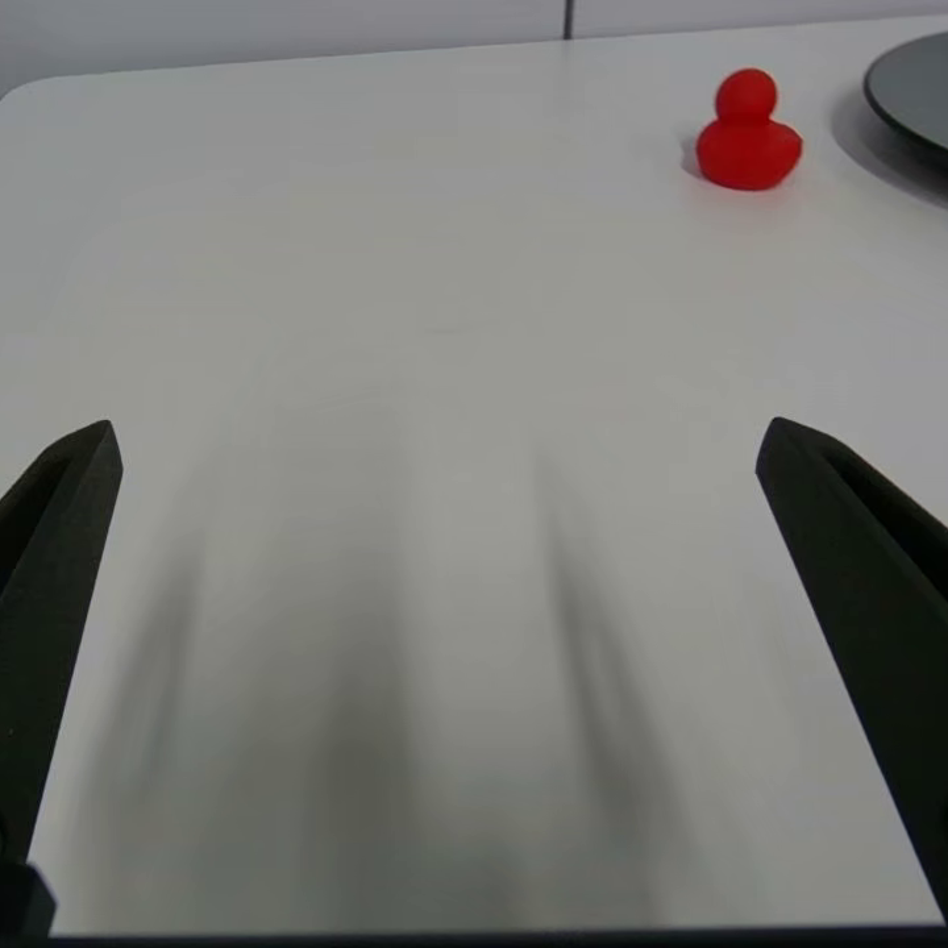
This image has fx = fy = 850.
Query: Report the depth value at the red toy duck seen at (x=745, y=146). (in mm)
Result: 375 mm
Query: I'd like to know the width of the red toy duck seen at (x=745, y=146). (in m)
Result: 0.04 m
